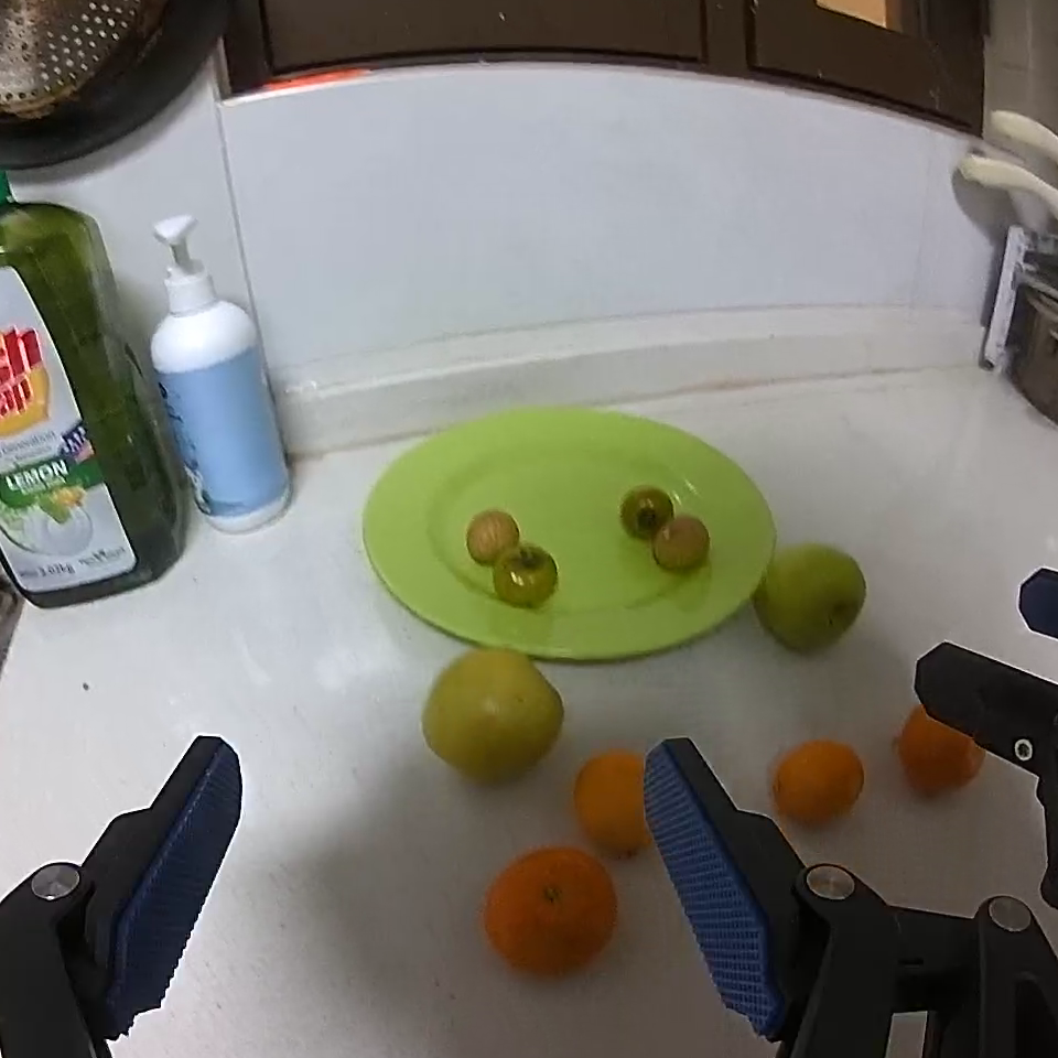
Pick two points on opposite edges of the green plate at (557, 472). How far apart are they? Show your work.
Real size ≈ 21.7 cm
Opposite edges: (364, 533), (774, 533)
Apparent size = 774 − 364 = 410 px
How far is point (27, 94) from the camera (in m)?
0.244
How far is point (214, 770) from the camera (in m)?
0.103
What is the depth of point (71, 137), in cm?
28.4
